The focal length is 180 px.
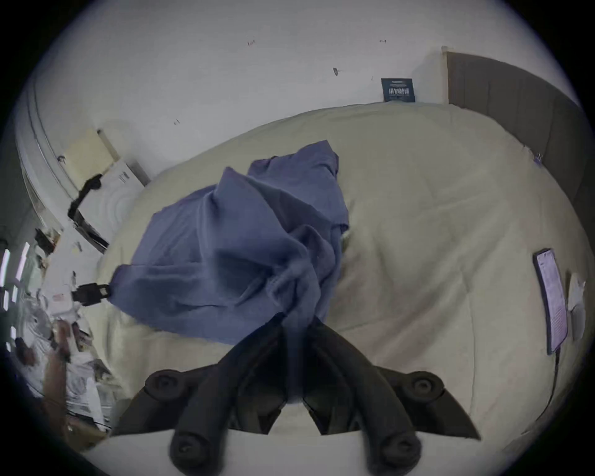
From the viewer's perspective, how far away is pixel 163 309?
8.25 inches

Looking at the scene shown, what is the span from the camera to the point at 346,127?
1.491 ft

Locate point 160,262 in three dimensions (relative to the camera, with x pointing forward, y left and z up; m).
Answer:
(0.298, 0.289, -0.051)

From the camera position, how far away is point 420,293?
15.4 centimetres

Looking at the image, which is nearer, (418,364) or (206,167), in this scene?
(418,364)

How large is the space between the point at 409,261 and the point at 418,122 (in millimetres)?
487

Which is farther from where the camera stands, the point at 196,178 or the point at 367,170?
the point at 196,178

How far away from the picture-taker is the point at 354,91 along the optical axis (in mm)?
647

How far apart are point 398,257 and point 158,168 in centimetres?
163.2

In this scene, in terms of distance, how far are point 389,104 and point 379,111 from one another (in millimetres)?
157

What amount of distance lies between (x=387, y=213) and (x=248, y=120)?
36.91 inches

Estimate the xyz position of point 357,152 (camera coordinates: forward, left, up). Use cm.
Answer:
(34.4, -13.2, 18.9)

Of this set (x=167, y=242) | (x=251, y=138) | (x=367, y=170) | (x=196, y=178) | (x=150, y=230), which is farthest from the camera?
(x=251, y=138)

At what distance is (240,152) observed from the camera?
23.06 inches

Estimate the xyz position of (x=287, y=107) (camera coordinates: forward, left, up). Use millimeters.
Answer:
(750, 52, 677)

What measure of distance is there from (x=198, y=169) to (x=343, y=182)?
0.656 m

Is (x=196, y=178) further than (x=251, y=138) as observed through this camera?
No

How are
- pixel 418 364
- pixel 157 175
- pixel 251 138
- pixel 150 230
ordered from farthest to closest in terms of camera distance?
pixel 157 175
pixel 251 138
pixel 150 230
pixel 418 364

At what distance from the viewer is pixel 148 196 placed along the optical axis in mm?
771

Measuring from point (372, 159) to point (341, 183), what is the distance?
99 millimetres

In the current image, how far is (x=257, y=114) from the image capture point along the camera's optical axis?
0.782 m

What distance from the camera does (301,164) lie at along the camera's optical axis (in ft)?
1.055

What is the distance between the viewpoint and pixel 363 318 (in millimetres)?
162
